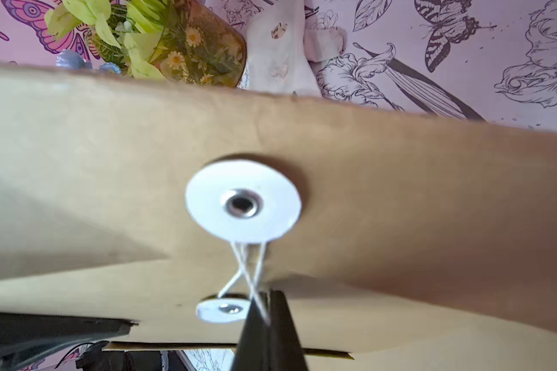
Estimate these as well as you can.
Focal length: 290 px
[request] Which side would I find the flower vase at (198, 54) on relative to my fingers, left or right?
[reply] Left.
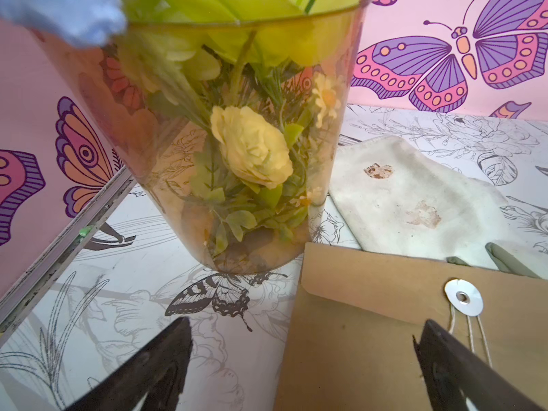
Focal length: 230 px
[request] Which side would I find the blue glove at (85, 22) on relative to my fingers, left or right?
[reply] Left.
